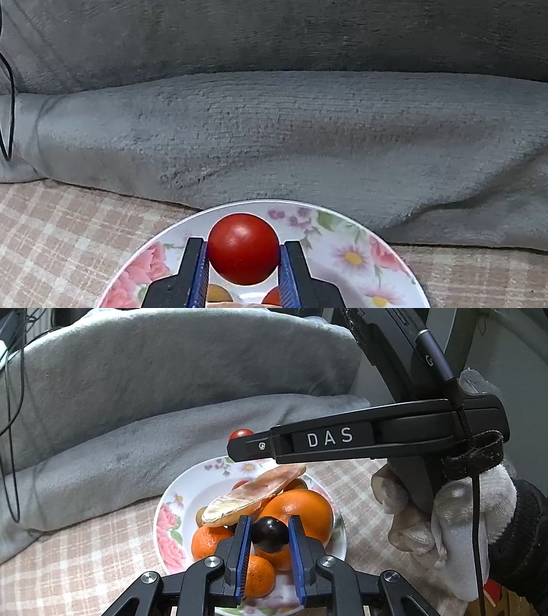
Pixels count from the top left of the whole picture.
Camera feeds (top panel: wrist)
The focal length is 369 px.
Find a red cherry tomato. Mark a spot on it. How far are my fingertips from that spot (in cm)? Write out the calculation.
Where the fingertips would meet: pixel (242, 259), depth ~ 12.9 cm
Red cherry tomato: pixel (244, 256), depth ~ 11.0 cm
Forward = object depth - fingertip depth = 11.0 - 12.9 = -1.9 cm
Right of the fingertips ~ 0.1 cm
Down from the fingertips ~ -0.6 cm
Straight-line distance = sqrt(forward**2 + right**2 + down**2) = sqrt((-1.9)**2 + 0.1**2 + (-0.6)**2) = 2.0 cm
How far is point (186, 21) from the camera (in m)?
0.20
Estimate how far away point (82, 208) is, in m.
0.29
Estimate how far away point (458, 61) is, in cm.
15.2
